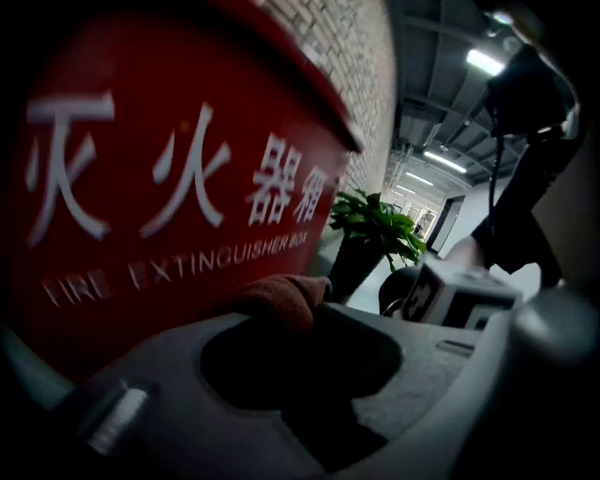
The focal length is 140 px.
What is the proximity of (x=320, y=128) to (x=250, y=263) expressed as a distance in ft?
0.471

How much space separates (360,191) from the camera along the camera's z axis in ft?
2.308

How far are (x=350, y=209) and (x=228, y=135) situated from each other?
26.12 inches

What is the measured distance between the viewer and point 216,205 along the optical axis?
0.075 meters

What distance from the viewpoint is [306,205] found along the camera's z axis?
0.161 meters

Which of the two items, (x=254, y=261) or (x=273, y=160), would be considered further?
(x=254, y=261)

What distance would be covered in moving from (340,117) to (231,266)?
0.563 ft

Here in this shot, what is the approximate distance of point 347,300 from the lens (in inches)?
29.86

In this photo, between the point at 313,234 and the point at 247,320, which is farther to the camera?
the point at 313,234

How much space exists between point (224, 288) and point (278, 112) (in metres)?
0.141

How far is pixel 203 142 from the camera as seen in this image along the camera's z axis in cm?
5.3

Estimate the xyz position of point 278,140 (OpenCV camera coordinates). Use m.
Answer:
(-0.014, -0.068, 0.088)

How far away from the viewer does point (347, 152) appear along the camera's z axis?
7.29 inches

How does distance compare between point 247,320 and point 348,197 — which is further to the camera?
point 348,197

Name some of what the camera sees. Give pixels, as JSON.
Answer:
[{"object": "glossy red fire extinguisher box", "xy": [168, 187]}]

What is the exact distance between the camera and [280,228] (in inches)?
5.54

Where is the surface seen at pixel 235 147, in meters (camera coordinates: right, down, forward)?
(-0.035, -0.049, 0.068)

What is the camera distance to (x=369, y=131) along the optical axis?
3.265ft
